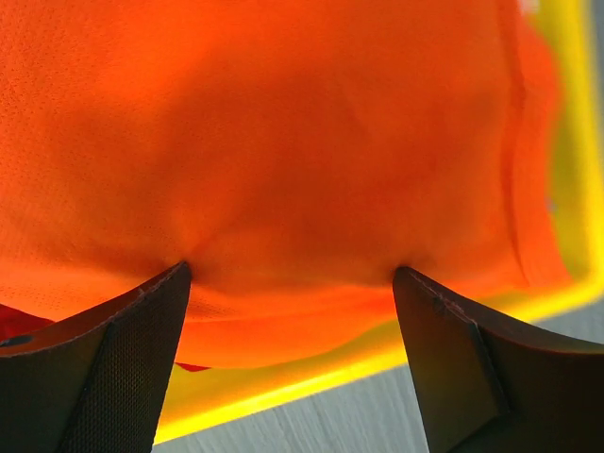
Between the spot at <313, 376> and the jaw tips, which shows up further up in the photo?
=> the jaw tips
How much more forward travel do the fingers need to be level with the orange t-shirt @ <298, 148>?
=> 3.1 centimeters
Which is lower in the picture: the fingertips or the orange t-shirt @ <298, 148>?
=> the fingertips
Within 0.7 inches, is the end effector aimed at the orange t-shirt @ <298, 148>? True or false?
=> false
